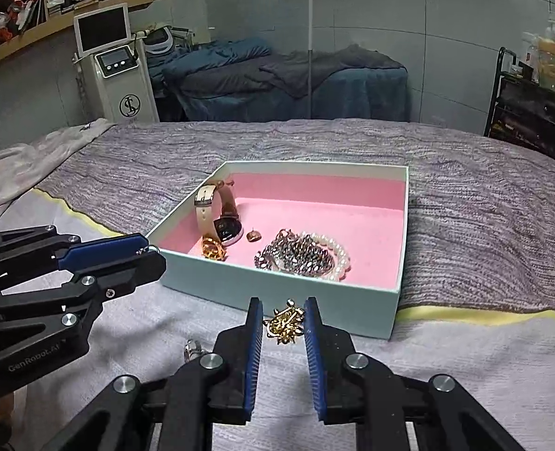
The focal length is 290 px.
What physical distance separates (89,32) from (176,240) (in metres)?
1.82

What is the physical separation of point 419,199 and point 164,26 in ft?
9.06

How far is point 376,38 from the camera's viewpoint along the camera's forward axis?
122.7 centimetres

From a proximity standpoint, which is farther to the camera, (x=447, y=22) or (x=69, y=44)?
(x=69, y=44)

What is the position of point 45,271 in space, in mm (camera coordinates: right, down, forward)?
(-144, 27, 133)

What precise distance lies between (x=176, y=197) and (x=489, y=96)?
130.9 cm

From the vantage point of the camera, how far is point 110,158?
547mm

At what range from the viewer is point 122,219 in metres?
0.36

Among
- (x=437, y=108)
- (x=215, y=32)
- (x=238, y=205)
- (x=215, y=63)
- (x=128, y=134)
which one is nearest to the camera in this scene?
(x=238, y=205)

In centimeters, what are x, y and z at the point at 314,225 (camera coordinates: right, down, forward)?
(3.6, -0.1, 28.1)

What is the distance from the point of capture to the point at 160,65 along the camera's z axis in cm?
167.7

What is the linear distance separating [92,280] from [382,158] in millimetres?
358

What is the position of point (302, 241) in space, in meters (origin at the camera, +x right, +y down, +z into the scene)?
(0.022, 0.014, 0.251)

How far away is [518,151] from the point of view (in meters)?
0.32

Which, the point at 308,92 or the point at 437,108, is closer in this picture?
the point at 308,92

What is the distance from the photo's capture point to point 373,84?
93.4 centimetres

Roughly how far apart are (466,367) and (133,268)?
7.99 inches

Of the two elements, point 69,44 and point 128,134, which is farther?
point 69,44

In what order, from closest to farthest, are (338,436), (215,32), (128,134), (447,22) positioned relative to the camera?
(338,436) < (128,134) < (447,22) < (215,32)

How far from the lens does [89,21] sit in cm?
112.2

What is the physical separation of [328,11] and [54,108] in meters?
1.96

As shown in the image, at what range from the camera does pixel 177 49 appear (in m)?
2.15

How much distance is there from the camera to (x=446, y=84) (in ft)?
3.48
